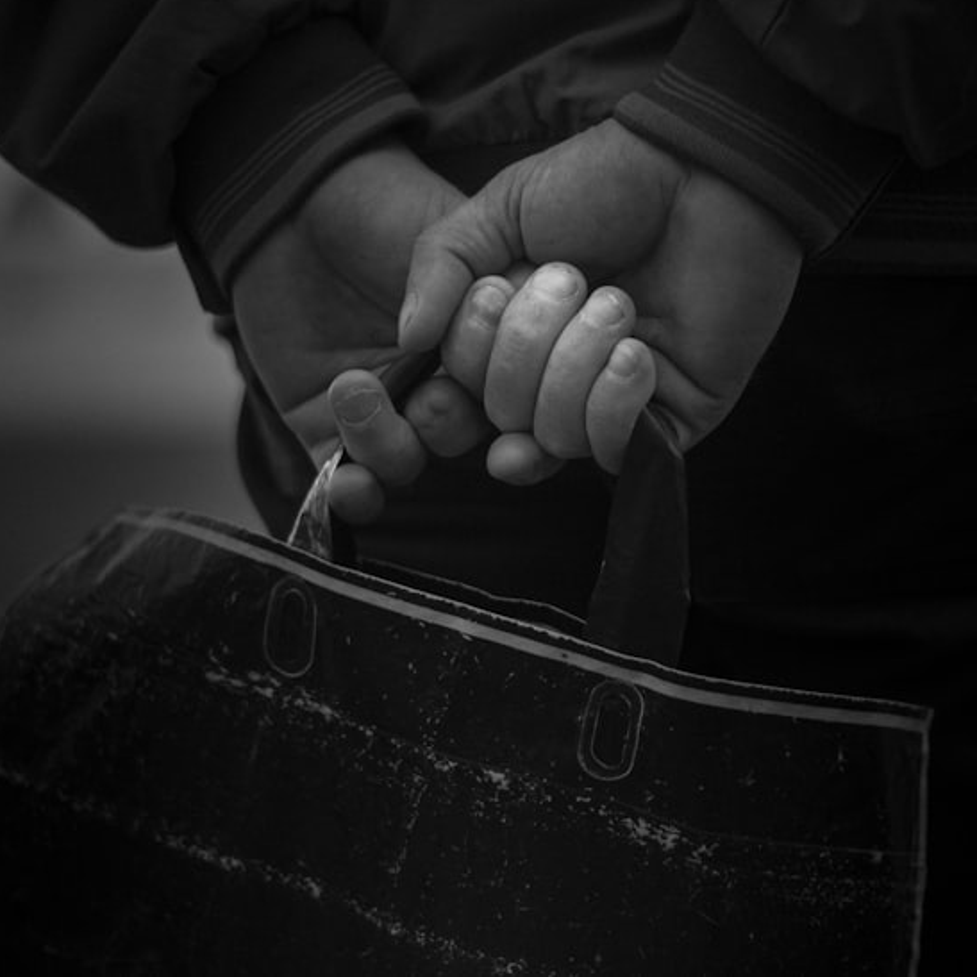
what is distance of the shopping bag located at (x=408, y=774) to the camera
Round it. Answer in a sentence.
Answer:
From the lens, the shopping bag located at (x=408, y=774) is about 35 in away.
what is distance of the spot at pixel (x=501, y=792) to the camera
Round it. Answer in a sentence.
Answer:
From the lens, the spot at pixel (x=501, y=792) is about 35 in away.
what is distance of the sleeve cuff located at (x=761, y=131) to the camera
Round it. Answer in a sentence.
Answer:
From the lens, the sleeve cuff located at (x=761, y=131) is about 36 in away.
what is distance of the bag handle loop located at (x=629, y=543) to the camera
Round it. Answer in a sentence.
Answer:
From the lens, the bag handle loop located at (x=629, y=543) is about 36 in away.
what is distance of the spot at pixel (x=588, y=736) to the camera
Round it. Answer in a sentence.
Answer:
From the lens, the spot at pixel (x=588, y=736) is about 34 in away.
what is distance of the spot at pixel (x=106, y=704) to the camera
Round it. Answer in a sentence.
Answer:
From the lens, the spot at pixel (x=106, y=704) is about 37 in away.
